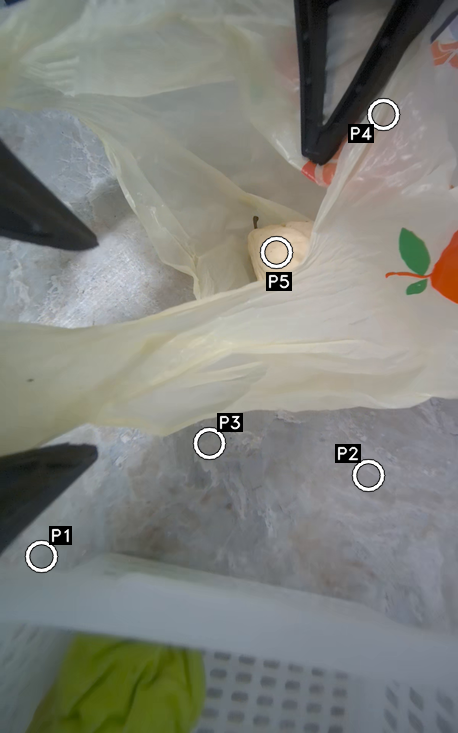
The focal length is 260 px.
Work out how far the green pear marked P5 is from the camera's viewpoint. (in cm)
Around 20.0 centimetres.
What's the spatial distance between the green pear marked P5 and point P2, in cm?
About 19.9 centimetres.
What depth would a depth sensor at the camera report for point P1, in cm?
Depth: 17.2 centimetres.
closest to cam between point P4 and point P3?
I'd say point P4.
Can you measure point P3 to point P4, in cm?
About 22.1 centimetres apart.
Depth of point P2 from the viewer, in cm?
I'd say 21.7 centimetres.
